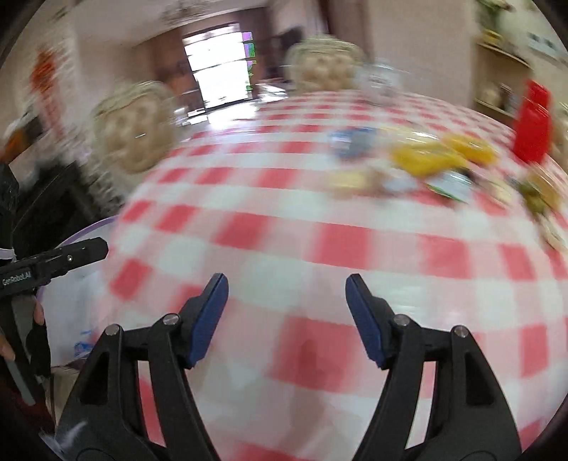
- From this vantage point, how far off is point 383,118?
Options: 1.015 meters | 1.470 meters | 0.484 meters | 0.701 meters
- 0.484 meters
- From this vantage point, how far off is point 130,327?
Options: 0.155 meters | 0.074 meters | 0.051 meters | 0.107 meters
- 0.155 meters
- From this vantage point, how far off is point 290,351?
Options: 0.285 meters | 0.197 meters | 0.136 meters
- 0.136 meters
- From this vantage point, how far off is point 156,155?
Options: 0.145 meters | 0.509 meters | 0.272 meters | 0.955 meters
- 0.955 meters
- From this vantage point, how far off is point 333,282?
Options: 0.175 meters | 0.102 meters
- 0.175 meters
